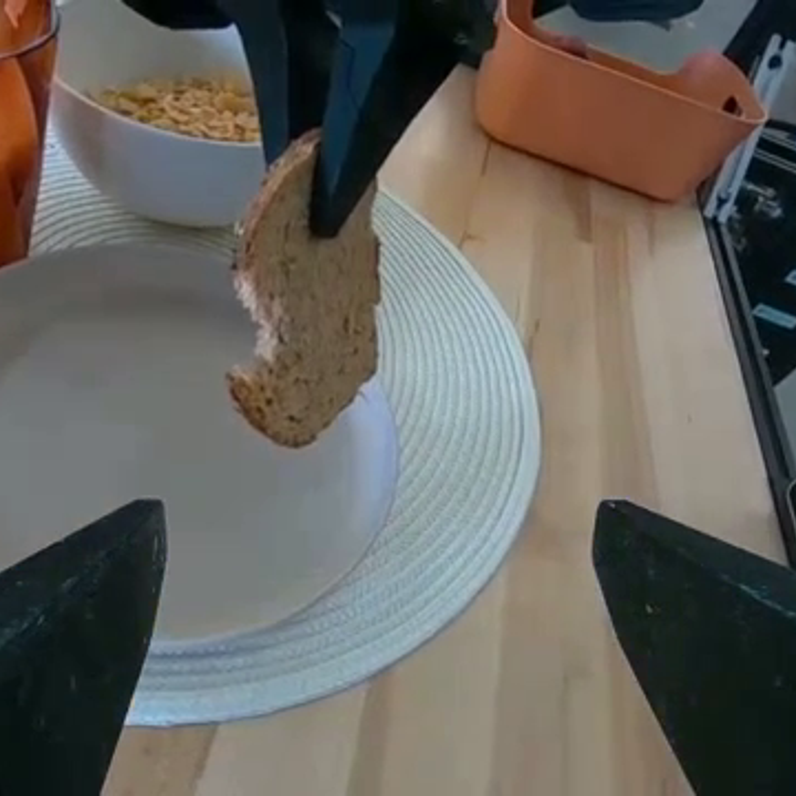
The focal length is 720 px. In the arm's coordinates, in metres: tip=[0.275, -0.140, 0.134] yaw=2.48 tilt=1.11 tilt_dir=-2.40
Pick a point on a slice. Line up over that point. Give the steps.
Slice: at (310, 310)
Spot straight below the gripper: (203, 773)
Error right in the image ≈ 0.004 m
Error up in the image ≈ 0.110 m
Image right, in the arm's axes = (cos(yaw), sin(yaw)) = (cos(2.48), sin(2.48)) = (-0.789, 0.614)
Image up, in the arm's axes = (-sin(yaw), cos(yaw)) = (-0.614, -0.789)
Move = error right × image right + error up × image up = 0.004 × (-0.789, 0.614) + 0.110 × (-0.614, -0.789) = (-0.071, -0.084) m
Goal = tip + move = (0.275, -0.140) + (-0.071, -0.084) = (0.204, -0.224) m
Distance to move = √((-0.071)² + (-0.084)²) = 0.110 m
Lined up already (within 0.02 m)? 0.110 ≥ 0.02, so no
